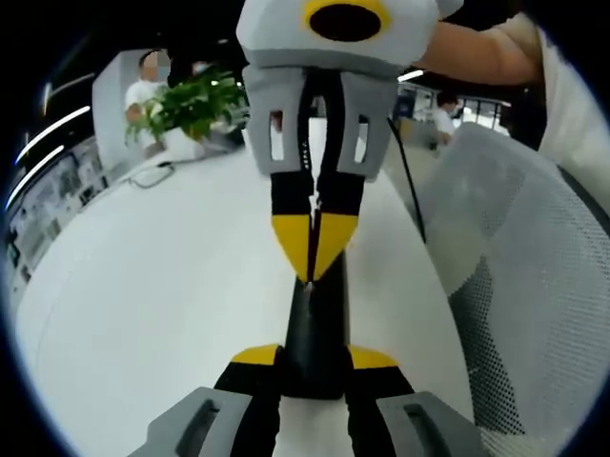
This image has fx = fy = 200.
Prompt: Give the depth of the point at (x=433, y=353) relative to the camera. [cm] A rough figure will do.
Response: The point at (x=433, y=353) sits about 12 cm away.

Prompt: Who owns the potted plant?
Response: I can't tell from the photo who owns the plant.

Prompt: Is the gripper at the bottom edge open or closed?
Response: Closed on a black object

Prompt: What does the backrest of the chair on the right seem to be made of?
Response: It seems to be made of mesh.

Prompt: Estimate depth: the plant at (x=191, y=104). [cm] A rough figure will do.
Response: 38 cm or so.

Prompt: Which is the far one, the table at (x=172, y=286) or the black remote at (x=315, y=328)?
Response: The table is further.

